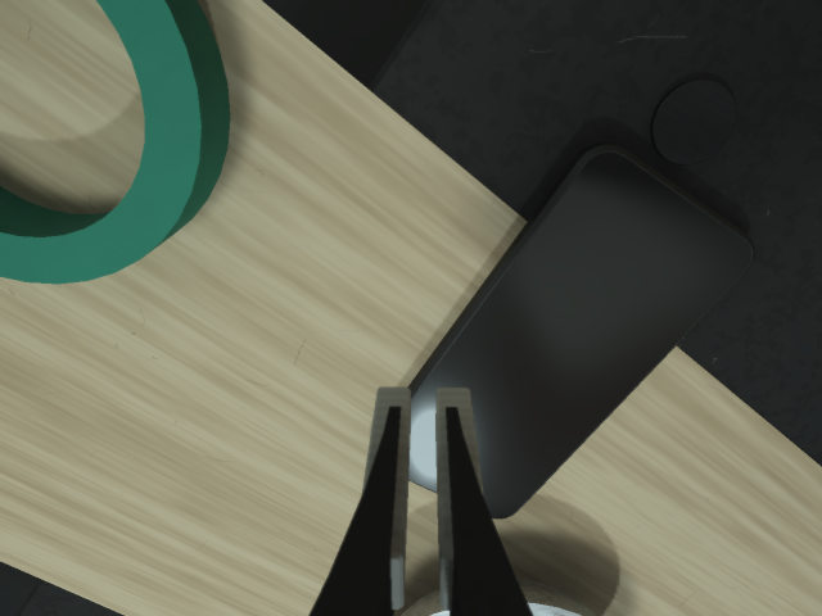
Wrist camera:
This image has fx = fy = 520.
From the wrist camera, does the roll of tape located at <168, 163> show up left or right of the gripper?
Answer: left
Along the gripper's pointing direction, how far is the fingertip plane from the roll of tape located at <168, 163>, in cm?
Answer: 5.3 centimeters
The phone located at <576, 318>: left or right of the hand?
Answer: right
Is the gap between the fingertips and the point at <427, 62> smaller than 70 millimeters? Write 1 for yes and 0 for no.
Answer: 0
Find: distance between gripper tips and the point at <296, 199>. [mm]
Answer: 91 millimeters
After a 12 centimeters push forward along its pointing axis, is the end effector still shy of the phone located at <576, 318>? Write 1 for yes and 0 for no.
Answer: 0
